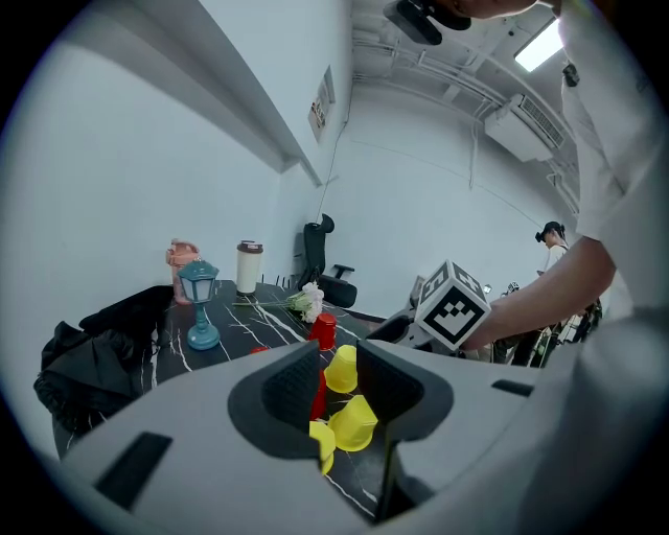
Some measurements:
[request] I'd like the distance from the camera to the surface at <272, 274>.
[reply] 1179 mm
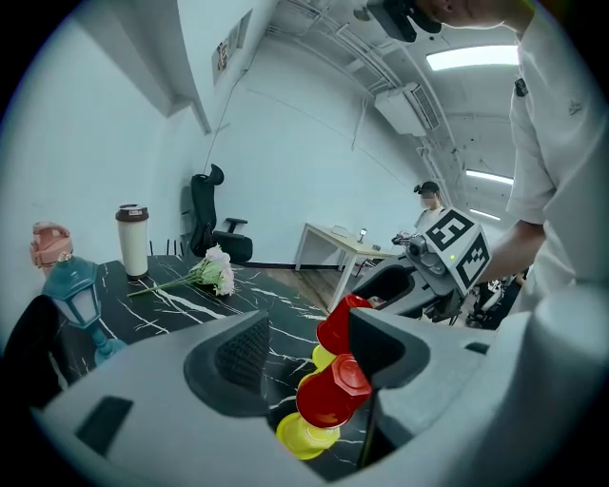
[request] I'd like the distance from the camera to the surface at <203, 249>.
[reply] 1069 mm
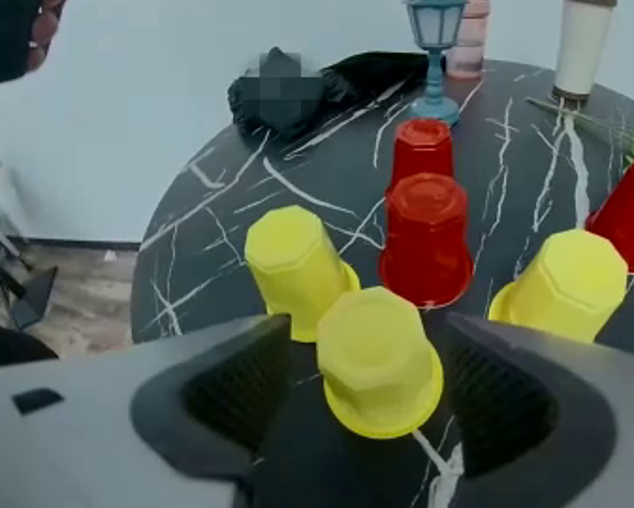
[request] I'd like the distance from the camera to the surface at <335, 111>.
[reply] 426 mm
